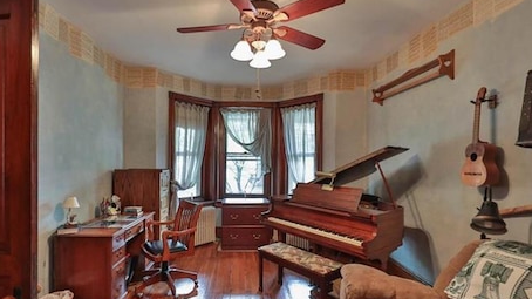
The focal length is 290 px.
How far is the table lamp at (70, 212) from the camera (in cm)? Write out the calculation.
Endpoints: (71, 195), (71, 225)
Actual size ≈ 27.5 cm
Apparent size = 225 - 195 = 30 px
Distance = focal length × actual size / apparent size = 290 × 27.5 / 30 = 265.8 cm
